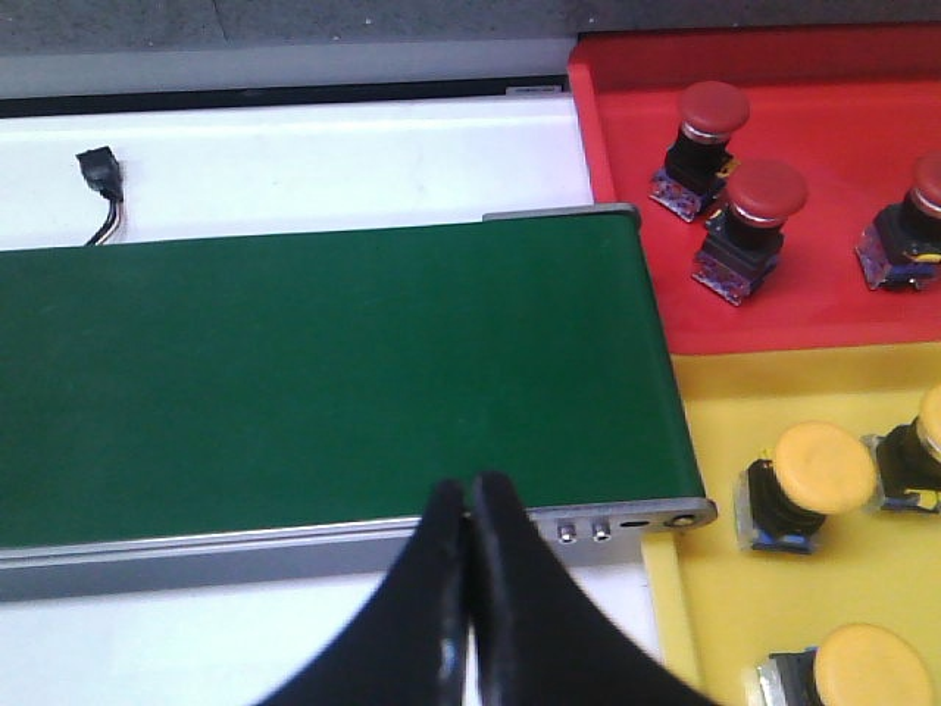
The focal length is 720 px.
(1) What is the vector from the point where the gripper's fingertips close together to the red button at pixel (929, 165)? Camera axes: x right, y down, z forward. Unit: cm.
Solution: (22.7, -11.6, 24.5)
